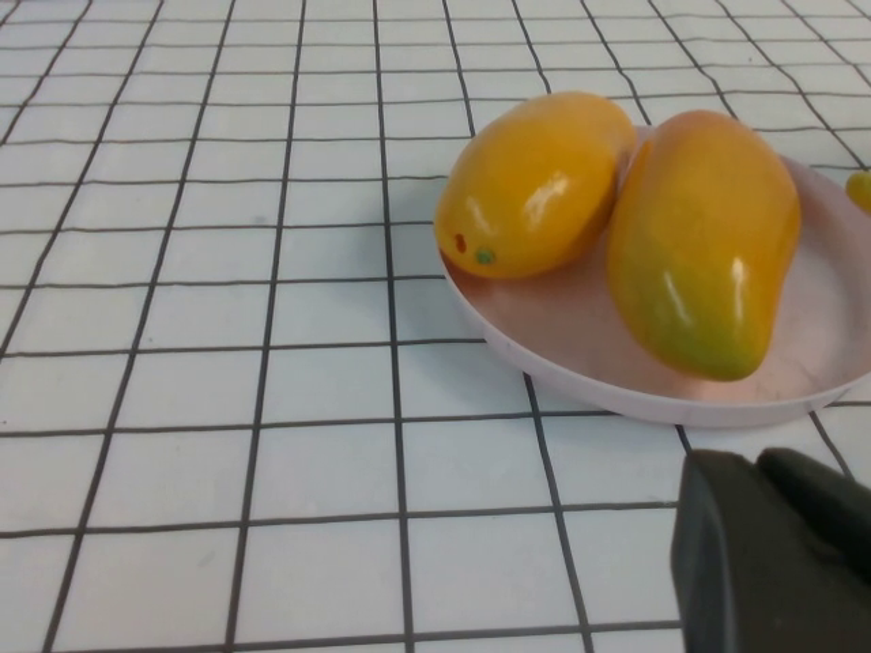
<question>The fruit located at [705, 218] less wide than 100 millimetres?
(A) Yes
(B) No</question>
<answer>A</answer>
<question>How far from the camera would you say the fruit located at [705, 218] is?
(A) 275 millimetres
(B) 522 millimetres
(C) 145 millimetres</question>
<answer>A</answer>
